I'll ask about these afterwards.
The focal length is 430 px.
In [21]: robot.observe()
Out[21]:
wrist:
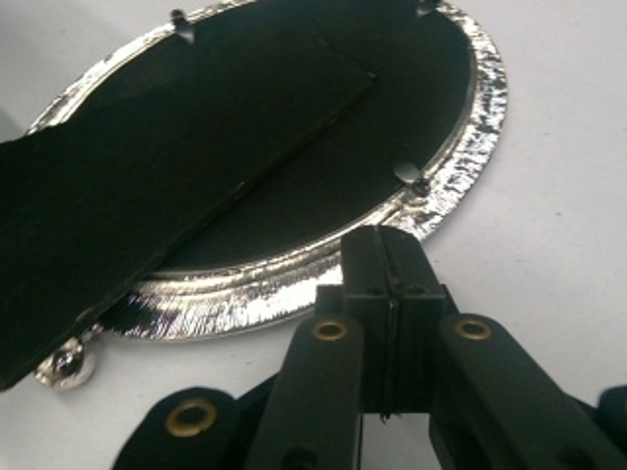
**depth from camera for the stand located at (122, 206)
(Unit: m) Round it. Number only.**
0.11

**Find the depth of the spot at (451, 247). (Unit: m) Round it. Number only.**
0.12

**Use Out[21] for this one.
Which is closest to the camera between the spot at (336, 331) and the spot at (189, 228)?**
spot at (336, 331)

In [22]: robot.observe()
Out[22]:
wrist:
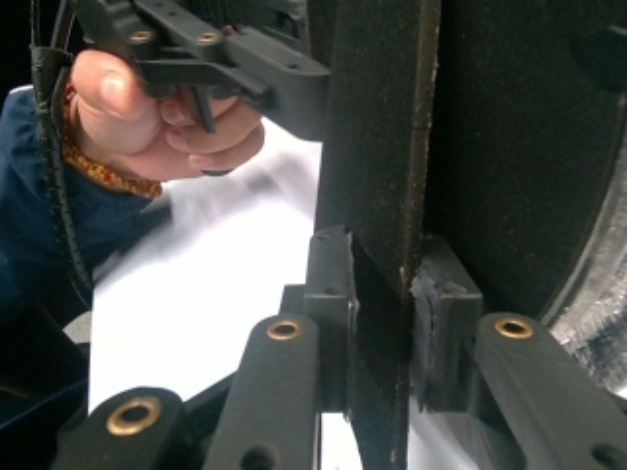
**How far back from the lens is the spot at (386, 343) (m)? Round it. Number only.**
0.08

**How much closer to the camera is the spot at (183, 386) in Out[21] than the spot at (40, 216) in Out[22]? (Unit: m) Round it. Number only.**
0.18

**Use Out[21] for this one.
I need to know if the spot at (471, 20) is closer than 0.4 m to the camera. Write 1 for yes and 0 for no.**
1

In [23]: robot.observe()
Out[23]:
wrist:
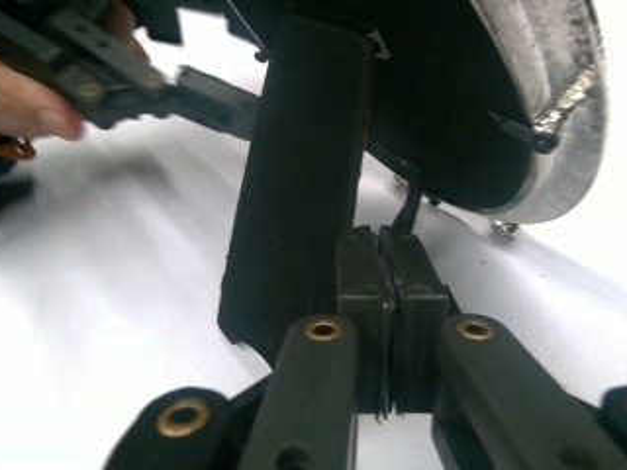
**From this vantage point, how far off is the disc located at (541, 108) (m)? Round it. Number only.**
0.09

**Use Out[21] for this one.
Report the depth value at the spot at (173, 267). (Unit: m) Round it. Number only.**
0.11

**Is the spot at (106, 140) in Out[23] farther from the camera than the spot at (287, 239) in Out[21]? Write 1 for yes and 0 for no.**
1

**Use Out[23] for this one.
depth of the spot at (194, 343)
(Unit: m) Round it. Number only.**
0.19

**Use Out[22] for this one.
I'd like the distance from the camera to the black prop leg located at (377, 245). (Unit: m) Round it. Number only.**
0.09

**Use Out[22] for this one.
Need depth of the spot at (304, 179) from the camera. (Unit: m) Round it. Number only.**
0.26

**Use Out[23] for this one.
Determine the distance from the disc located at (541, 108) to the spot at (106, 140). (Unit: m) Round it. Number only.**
0.31

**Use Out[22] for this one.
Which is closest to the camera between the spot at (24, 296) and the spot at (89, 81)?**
spot at (89, 81)

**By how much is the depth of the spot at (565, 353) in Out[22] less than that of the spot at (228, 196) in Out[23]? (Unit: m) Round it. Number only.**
0.19

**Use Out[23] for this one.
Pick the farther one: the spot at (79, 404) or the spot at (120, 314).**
spot at (120, 314)

